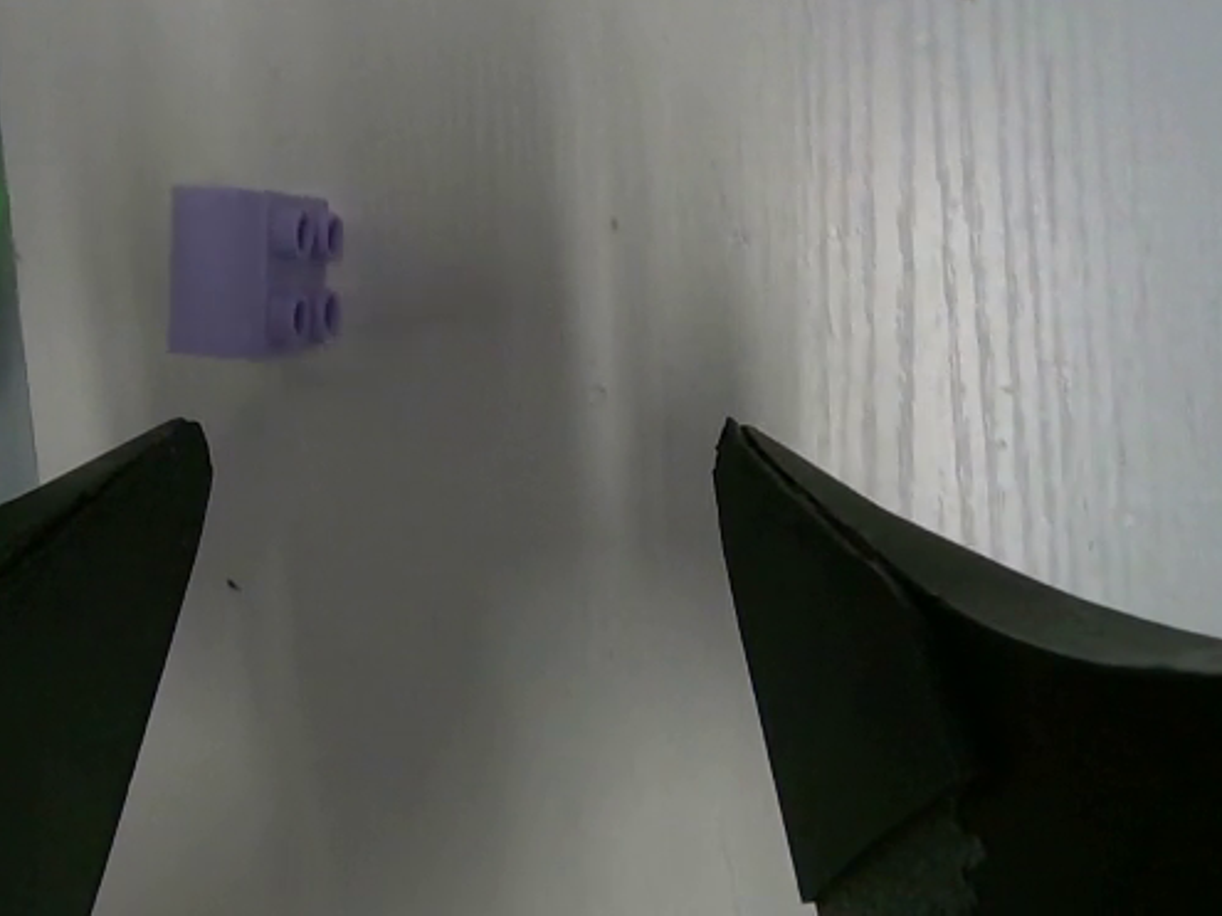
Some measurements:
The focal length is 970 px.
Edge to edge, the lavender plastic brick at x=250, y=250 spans 1.2 inches.
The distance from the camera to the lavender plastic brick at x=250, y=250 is 7.1 inches.
